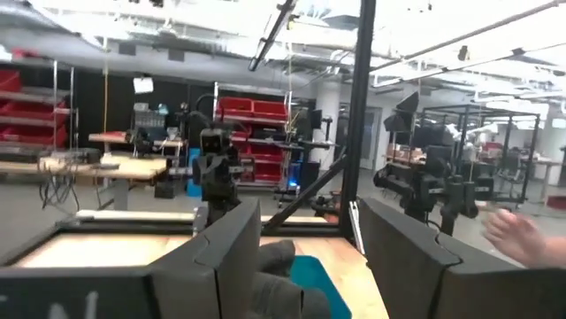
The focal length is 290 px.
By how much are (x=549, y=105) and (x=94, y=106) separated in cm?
651.1

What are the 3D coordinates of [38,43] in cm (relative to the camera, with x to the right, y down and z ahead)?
(-361.8, -173.0, 415.6)

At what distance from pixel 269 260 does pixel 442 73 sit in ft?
17.033

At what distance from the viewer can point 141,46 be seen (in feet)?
14.919

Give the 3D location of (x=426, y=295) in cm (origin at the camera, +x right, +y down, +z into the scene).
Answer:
(3.2, 3.0, 6.5)

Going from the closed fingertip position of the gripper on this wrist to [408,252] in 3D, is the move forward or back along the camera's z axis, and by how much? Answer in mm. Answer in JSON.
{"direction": "back", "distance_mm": 37}

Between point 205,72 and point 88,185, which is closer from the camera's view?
point 88,185

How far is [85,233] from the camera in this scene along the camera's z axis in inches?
29.53

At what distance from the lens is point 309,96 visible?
4903mm

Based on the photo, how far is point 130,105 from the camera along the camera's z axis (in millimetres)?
4042

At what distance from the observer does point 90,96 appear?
3933 mm

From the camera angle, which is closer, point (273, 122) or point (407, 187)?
point (407, 187)

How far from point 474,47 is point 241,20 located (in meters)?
3.374

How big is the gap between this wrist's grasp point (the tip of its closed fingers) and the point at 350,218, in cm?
77.0

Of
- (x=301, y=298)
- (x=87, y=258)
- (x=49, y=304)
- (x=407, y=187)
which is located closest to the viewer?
(x=49, y=304)

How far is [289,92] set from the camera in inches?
191.84

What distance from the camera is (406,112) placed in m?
4.414

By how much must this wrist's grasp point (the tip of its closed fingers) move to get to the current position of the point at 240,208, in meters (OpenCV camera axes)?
(-0.025, -0.004, -0.016)

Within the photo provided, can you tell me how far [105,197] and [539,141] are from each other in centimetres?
559.8

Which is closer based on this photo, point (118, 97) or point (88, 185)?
point (88, 185)

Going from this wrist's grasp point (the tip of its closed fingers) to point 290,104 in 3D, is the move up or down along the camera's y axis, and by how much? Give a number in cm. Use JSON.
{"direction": "up", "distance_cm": 93.5}

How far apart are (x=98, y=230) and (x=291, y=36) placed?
4.085 metres

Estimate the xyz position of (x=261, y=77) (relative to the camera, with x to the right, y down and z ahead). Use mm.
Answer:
(-415, -1451, 4920)

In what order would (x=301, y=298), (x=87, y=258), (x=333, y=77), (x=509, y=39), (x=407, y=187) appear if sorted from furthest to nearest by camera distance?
1. (x=333, y=77)
2. (x=509, y=39)
3. (x=407, y=187)
4. (x=87, y=258)
5. (x=301, y=298)

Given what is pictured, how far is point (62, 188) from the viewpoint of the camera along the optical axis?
205.8 centimetres

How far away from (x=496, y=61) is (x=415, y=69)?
3.723 ft

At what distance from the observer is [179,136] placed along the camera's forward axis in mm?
3927
